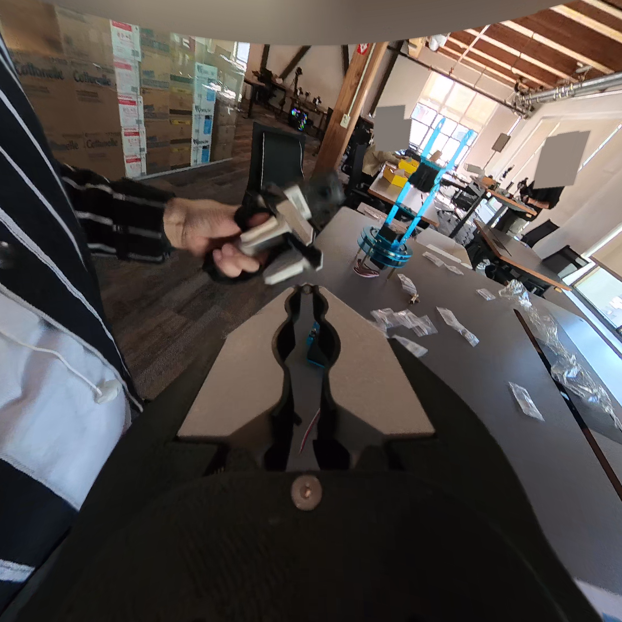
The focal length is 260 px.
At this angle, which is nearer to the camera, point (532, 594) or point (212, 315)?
point (532, 594)

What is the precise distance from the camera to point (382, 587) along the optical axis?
1.55 inches

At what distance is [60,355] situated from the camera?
6.84 inches

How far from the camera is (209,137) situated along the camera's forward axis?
332.5 cm

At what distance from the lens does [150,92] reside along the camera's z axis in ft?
7.667

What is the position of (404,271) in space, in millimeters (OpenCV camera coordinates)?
(240, -100, 667)

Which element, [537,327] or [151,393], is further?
[151,393]

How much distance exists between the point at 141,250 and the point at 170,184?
3.065 meters

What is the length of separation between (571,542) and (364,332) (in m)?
0.418

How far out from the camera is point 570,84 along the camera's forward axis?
4827mm

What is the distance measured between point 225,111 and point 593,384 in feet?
14.079

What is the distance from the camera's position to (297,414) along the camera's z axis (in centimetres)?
28.6

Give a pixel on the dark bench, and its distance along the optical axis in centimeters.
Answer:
(499, 363), 51.0 centimeters

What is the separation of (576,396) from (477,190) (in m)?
4.749

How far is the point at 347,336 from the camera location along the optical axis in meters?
0.096

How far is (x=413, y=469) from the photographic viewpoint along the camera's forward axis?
57 mm

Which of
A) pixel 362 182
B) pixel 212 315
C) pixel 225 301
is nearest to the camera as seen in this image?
pixel 212 315

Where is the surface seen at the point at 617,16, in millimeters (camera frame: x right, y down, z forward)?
(3682, -3542, 3137)
